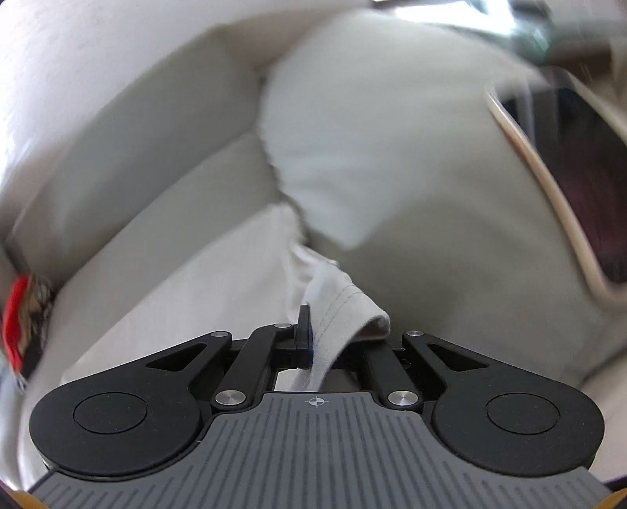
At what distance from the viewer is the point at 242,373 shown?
0.068 meters

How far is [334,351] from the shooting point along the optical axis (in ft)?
0.300

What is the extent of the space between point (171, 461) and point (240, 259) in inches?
11.52

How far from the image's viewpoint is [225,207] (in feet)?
1.355

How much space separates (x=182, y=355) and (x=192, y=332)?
0.739 feet

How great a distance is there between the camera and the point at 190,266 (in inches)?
13.99

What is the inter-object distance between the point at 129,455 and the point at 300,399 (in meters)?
0.039

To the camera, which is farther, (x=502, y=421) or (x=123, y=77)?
(x=123, y=77)

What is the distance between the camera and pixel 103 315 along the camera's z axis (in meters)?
0.393

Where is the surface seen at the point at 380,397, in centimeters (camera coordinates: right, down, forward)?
(1.4, 3.2, 6.0)

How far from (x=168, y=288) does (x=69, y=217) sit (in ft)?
1.219

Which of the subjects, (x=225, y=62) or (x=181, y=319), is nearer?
(x=181, y=319)

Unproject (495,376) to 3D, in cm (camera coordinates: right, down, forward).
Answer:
(4.5, 3.1, 6.1)

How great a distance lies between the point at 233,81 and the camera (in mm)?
453

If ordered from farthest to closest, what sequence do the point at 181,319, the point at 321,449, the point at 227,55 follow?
the point at 227,55
the point at 181,319
the point at 321,449

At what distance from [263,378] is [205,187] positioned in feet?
1.505

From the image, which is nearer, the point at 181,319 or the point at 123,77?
the point at 181,319

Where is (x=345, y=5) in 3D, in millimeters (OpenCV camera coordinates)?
(60, -581, 496)

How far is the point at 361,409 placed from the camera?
56 millimetres

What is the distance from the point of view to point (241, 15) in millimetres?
469

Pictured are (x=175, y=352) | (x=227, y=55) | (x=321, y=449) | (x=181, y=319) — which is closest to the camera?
(x=321, y=449)

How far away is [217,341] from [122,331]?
36.2 cm

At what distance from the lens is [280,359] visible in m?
0.090
